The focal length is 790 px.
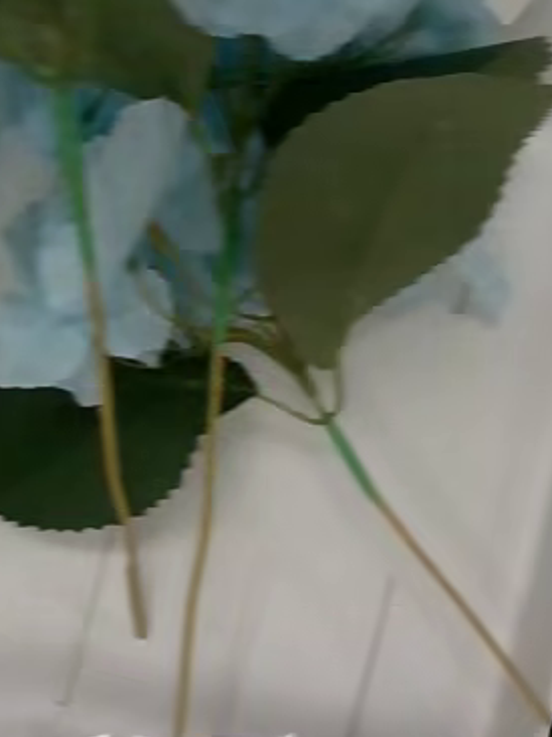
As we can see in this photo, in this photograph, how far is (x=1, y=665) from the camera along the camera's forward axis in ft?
0.957

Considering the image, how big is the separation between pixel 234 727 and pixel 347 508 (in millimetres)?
94

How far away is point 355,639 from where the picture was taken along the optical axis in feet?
1.012

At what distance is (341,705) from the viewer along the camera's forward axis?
30.8 cm

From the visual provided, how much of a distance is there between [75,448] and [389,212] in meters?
0.128

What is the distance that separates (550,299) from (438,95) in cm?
13.5

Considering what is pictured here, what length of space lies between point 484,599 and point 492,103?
0.193 meters

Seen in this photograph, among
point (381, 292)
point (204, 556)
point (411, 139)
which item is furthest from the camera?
point (204, 556)

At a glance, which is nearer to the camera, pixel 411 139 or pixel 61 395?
pixel 411 139

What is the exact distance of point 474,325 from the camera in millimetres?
312

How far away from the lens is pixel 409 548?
309 millimetres

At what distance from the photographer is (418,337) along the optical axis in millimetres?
309

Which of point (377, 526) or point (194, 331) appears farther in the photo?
point (377, 526)

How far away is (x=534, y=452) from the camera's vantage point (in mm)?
316

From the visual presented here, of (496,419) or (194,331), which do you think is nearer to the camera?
(194,331)

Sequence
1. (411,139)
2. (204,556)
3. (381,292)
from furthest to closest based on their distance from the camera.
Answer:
1. (204,556)
2. (381,292)
3. (411,139)

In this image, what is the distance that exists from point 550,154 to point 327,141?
141mm

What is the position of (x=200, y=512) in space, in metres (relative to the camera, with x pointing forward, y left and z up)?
(0.300, 0.029, -0.054)

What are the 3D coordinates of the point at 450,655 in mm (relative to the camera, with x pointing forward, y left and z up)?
(313, -67, -112)

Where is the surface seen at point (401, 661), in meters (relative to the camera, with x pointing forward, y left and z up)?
(0.311, -0.048, -0.114)

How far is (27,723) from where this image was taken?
0.959ft

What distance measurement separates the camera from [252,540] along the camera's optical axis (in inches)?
11.90

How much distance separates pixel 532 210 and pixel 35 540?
0.230 m
